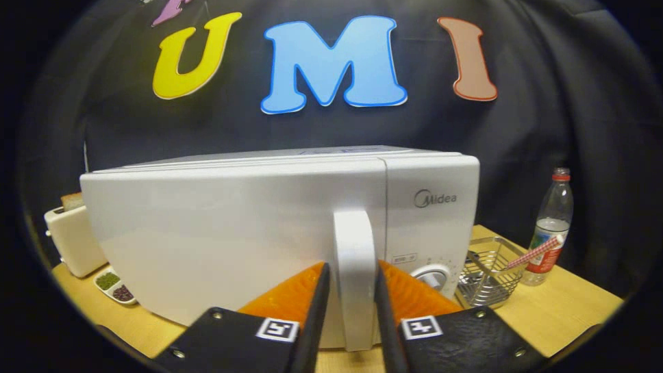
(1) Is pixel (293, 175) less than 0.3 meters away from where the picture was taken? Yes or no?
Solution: yes
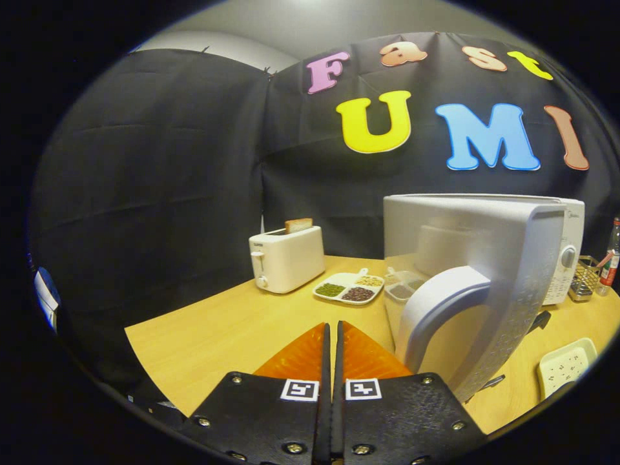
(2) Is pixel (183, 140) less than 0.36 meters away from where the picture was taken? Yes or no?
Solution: no
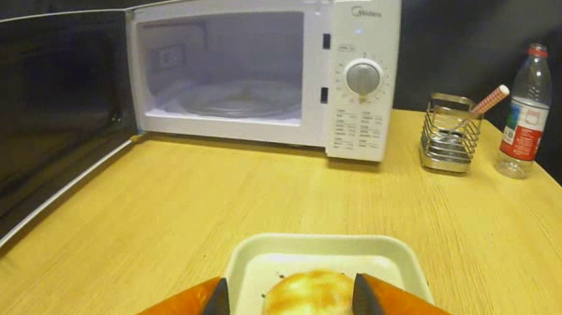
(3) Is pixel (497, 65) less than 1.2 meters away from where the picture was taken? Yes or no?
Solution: yes
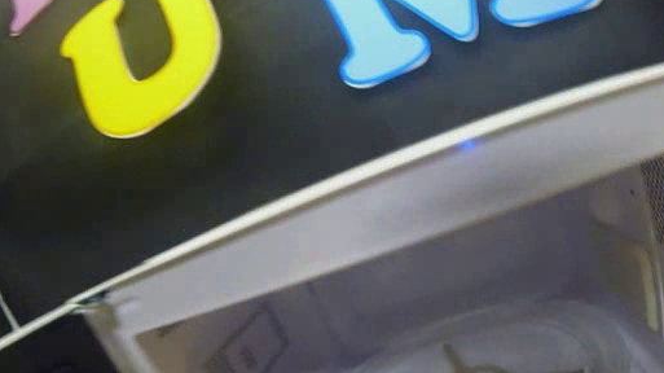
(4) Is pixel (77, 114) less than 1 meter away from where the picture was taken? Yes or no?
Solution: yes
